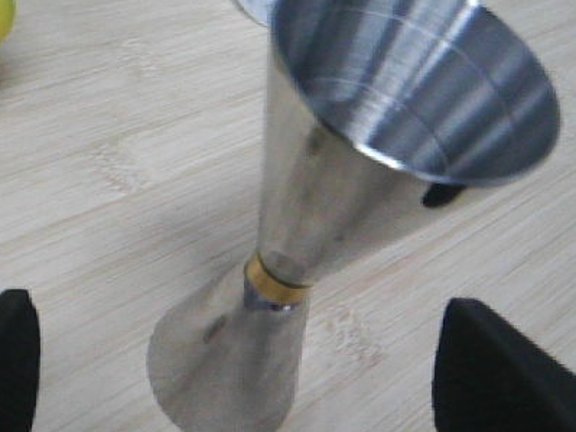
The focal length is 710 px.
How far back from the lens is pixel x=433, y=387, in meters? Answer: roughly 0.12 meters
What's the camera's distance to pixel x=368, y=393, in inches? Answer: roughly 8 inches
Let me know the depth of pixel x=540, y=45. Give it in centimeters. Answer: roughly 34 centimeters
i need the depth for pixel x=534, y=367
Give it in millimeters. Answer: roughly 95 millimeters
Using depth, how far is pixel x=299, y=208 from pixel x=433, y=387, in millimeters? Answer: roughly 37 millimeters
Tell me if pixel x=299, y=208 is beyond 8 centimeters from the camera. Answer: yes
